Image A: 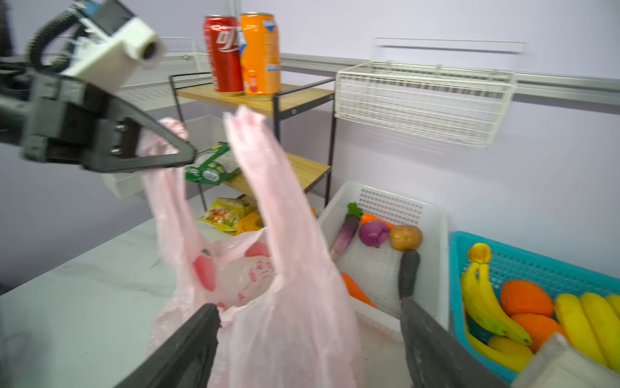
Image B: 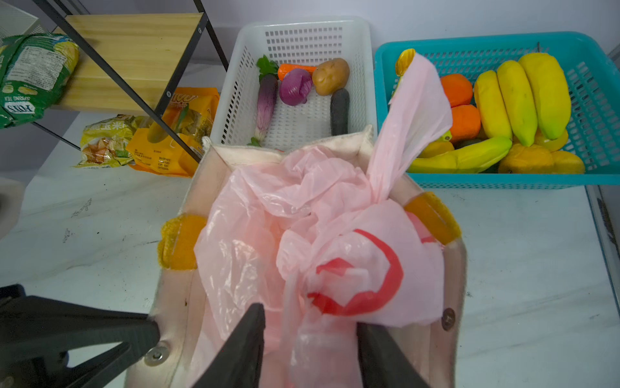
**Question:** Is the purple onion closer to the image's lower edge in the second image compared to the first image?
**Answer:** no

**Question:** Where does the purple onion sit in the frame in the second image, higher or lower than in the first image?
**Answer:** higher

